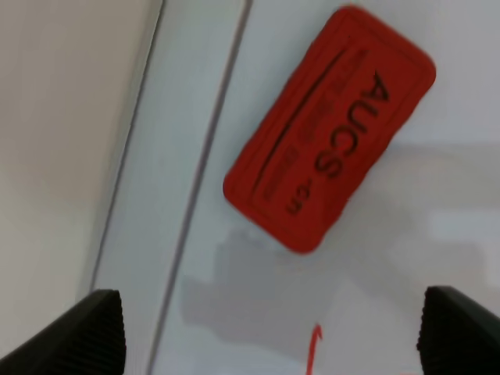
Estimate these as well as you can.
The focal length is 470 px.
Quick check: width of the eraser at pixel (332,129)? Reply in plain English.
The estimated width of the eraser at pixel (332,129) is 5.3cm.
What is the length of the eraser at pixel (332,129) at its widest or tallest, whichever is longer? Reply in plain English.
The longest measurement of the eraser at pixel (332,129) is around 10.6cm.
